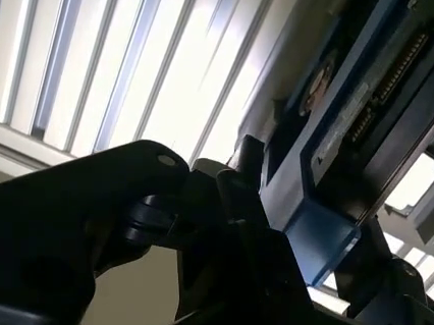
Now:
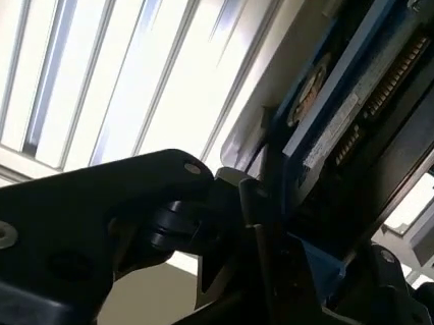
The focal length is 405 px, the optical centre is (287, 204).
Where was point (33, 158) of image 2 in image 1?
[40, 141]
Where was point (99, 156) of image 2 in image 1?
[103, 140]
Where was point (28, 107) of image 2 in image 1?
[37, 91]
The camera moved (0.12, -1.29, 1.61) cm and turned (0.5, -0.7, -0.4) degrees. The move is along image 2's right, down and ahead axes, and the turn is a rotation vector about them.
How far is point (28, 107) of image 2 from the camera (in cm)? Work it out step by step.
Same point in image 1: (37, 91)
Lens distortion: small
Corrected for the turn = (37, 91) rotated by (-0.5, 0.7, 0.4) degrees = (45, 94)
Disparity in x = 45 - 28 = 17 px
Pixels from centre = 45 - 287 = -242 px
Depth = (focal length * move right - pixels from centre * move ahead) / disparity = (405 * 0.12 - (-242) * 1.61) / 17 = (48.6 - (-389.62)) / 17 = 438.22 / 17 = 25.8 cm
